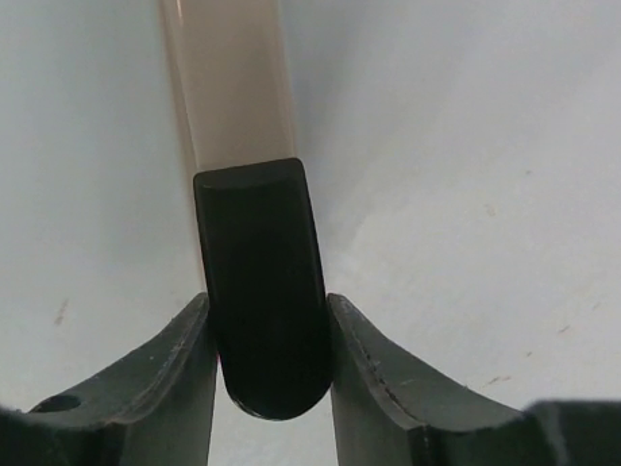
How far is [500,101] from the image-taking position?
174mm

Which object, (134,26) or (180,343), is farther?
(134,26)

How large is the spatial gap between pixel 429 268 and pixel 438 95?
0.057m

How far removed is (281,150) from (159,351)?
0.060 meters

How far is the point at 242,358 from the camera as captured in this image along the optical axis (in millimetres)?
129

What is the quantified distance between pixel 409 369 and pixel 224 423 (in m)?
0.116

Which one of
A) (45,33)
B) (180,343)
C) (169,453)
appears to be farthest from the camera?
(45,33)

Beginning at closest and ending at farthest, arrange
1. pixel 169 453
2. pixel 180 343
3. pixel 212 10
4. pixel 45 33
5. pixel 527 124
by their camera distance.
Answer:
pixel 169 453 → pixel 180 343 → pixel 212 10 → pixel 45 33 → pixel 527 124

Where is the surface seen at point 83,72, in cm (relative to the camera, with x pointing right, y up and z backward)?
(-6.8, 4.8, -15.2)

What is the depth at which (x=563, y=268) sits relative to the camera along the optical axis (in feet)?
0.633

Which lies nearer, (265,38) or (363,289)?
(265,38)

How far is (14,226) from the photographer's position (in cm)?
15.9

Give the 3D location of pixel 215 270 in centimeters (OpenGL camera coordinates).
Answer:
(-2.4, -0.9, -12.8)

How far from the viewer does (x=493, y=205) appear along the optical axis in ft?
0.599

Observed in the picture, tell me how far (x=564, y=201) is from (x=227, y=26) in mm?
129

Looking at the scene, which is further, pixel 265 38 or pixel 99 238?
pixel 99 238

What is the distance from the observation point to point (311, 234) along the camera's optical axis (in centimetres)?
13.1

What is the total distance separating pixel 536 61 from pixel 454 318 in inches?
3.51

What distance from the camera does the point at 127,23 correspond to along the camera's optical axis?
151mm

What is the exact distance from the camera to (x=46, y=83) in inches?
5.93

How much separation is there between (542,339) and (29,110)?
191mm

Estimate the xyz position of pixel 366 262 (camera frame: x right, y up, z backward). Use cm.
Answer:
(1.8, -1.0, -18.0)

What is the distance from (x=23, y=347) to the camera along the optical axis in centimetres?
16.8
